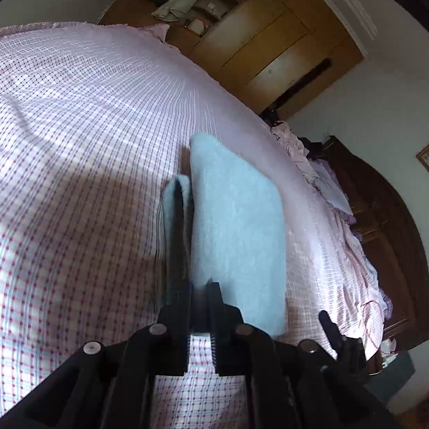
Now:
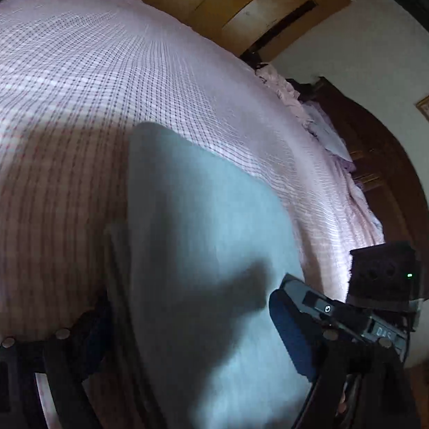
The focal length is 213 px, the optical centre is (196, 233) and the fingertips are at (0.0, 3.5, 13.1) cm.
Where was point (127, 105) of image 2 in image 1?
[172, 142]
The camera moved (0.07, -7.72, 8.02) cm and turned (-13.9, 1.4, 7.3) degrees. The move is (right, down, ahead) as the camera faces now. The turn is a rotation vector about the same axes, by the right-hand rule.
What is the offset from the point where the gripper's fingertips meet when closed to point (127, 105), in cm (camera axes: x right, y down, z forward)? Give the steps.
Same point in image 1: (172, 142)
Lens distortion: too large to triangulate
Depth ≈ 17.6 cm
Right of the camera ≈ -6.8 cm
Down from the camera ≈ -12.8 cm
Offset = (right, down, depth) - fingertips = (-6.8, -12.8, 17.6) - (0.0, 3.5, 13.1) = (-6.8, -16.3, 4.5) cm
Between the fingers? no
